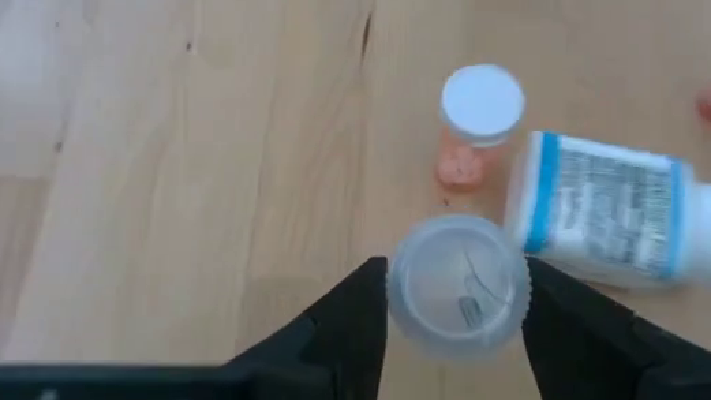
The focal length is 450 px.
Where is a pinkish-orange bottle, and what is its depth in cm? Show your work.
Position in the image: (483, 96)
Edges: (446, 126), (512, 131)
Size in the image = sqrt((512 - 446)^2 + (131 - 126)^2) = 66 px
Actual size ≈ 2.1 cm
Depth = focal length * actual size / size in the image = 450 * 2.1 / 66 = 14.3 cm
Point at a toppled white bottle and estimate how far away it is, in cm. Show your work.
Position in the image: (614, 215)
Edges: (621, 285), (647, 153)
Size in the image = sqrt((647 - 621)^2 + (285 - 153)^2) = 135 px
Actual size ≈ 4.9 cm
Depth = focal length * actual size / size in the image = 450 * 4.9 / 135 = 16.3 cm
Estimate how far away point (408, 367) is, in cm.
17.4
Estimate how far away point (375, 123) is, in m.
0.21
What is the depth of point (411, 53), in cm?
21.8
